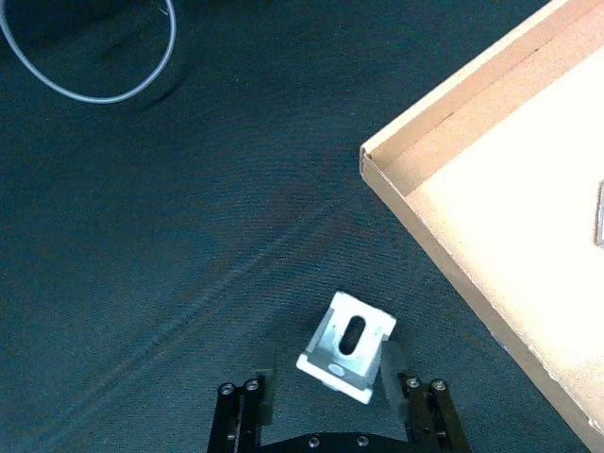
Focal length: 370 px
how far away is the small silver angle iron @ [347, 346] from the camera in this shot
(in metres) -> approximately 0.199 metres
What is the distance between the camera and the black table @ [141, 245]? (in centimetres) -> approximately 22.7 centimetres
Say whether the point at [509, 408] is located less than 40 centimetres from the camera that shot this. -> yes
